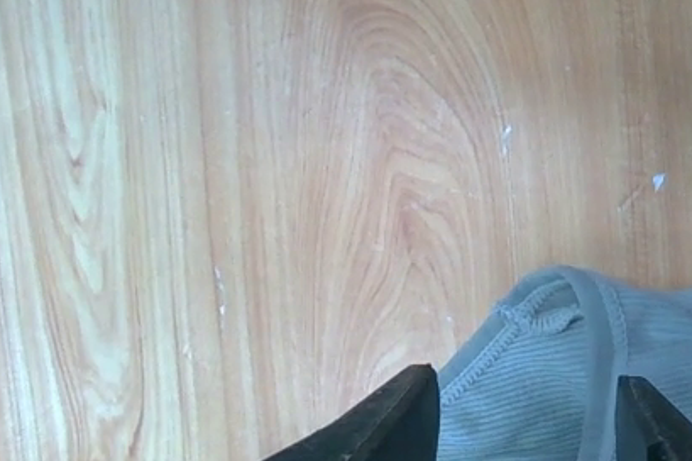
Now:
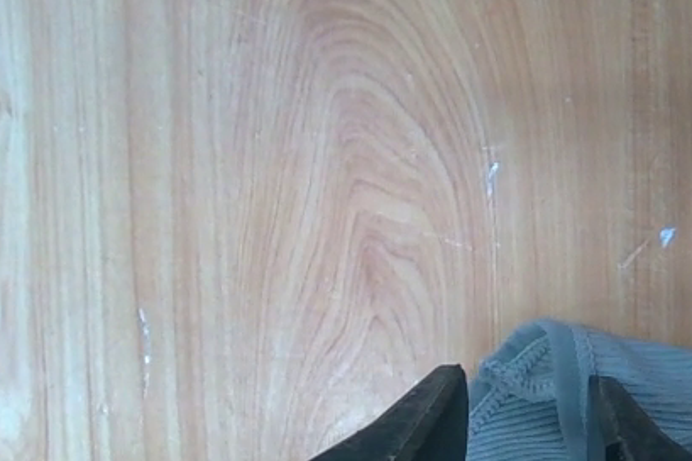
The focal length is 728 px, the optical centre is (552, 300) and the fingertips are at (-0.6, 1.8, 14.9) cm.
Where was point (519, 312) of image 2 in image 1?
[534, 253]
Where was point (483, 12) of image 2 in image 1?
out of view
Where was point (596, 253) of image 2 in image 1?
[598, 199]
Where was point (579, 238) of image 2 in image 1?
[583, 186]
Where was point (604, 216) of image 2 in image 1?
[604, 166]
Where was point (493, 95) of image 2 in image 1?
[504, 68]
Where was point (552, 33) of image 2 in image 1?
[551, 12]
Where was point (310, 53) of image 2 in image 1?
[349, 42]
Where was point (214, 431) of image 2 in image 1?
[280, 369]
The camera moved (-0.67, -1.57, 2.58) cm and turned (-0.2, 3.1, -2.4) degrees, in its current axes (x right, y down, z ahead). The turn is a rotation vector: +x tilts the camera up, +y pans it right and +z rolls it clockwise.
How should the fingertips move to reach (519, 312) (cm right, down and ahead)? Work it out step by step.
In image 1: (534, 253)
Lens distortion: small
Without the rotation = (534, 253) rotated by (0.2, -3.1, 2.4) degrees = (497, 249)
Shift in y = 249 - 312 = -63 px
Pixels from centre = 249 - 300 = -51 px
Depth = (focal length * move down - pixels from centre * move ahead) / shift = (728 * (-1.57) - (-51) * 2.58) / (-63) = (-1142.96 - (-131.58)) / (-63) = -1011.38 / (-63) = 16.1 cm
Right of the camera = (x - centre x) * depth / focal length = (519 - 552) * 16.1 / 728 = -0.7 cm
Down from the camera = (y - centre y) * depth / focal length = (312 - 300) * 16.1 / 728 = 0.3 cm
From the fingertips = (right, down, depth) - fingertips = (-0.7, 0.3, 16.1) - (-0.6, 1.8, 14.9) = (-0.1, -1.5, 1.2) cm
Between the fingers? no
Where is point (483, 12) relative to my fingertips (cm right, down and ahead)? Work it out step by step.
In image 1: out of view, so can't triangulate
Depth ≈ 15.3 cm
Right of the camera = (x - centre x) * depth / focal length = (483 - 552) * 15.3 / 728 = -1.5 cm
Down from the camera = (y - centre y) * depth / focal length = (12 - 300) * 15.3 / 728 = -6.1 cm
From the fingertips = (right, down, depth) - fingertips = (-1.5, -6.1, 15.3) - (-0.6, 1.8, 14.9) = (-0.9, -7.9, 0.4) cm
Between the fingers? no
